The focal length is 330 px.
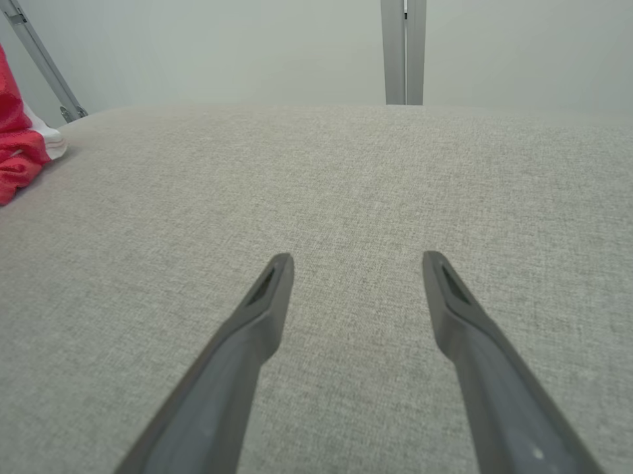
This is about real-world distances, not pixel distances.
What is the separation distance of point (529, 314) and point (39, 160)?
0.407 metres

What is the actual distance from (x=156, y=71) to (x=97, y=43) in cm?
17.9

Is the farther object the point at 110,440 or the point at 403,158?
the point at 403,158

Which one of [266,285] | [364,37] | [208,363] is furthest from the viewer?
[364,37]

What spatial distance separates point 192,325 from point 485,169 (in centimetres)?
18.7

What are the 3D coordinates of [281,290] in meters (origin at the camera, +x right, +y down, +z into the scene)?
(-0.010, 0.015, 0.092)

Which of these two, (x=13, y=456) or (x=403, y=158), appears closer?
(x=13, y=456)

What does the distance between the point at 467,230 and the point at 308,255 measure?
82 mm

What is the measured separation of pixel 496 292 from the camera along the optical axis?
0.428 feet

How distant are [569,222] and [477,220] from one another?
4.4 centimetres

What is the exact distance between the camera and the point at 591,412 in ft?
0.309

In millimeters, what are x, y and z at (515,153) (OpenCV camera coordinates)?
(132, -55, 203)

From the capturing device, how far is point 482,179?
188 mm

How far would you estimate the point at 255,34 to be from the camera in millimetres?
642

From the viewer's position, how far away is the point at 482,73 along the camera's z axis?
1.680 feet

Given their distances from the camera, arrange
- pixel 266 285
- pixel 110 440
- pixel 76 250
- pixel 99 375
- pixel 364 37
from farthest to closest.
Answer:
1. pixel 364 37
2. pixel 76 250
3. pixel 99 375
4. pixel 110 440
5. pixel 266 285

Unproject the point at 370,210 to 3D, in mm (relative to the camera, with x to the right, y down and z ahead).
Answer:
(31, -15, 183)

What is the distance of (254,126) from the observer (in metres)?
0.312

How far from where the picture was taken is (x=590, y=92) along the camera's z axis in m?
0.459

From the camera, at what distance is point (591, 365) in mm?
103

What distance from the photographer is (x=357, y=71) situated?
60.3cm

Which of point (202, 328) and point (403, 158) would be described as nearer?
point (202, 328)

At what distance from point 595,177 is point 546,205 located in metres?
0.045
